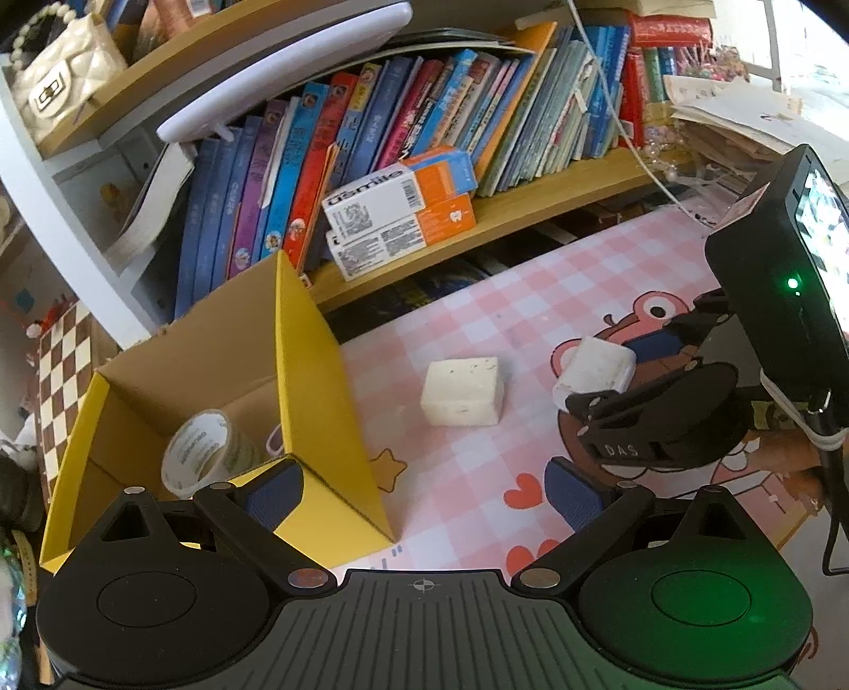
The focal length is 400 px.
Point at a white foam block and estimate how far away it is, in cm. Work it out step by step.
Location: (464, 391)
Edge pixels: (422, 394), (503, 390)
Size in the image = √((503 − 422)² + (394 − 390)²) = 81 px
Actual size ≈ 5.6 cm
Distance from the camera = focal length × actual size / size in the image = 400 × 5.6 / 81 = 27.7 cm
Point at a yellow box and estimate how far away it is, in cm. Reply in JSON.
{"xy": [254, 351], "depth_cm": 34.7}
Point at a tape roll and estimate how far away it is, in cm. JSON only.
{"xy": [207, 451], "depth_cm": 32.0}
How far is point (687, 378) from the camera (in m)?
0.143
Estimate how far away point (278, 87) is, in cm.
27.1
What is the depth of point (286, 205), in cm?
36.3
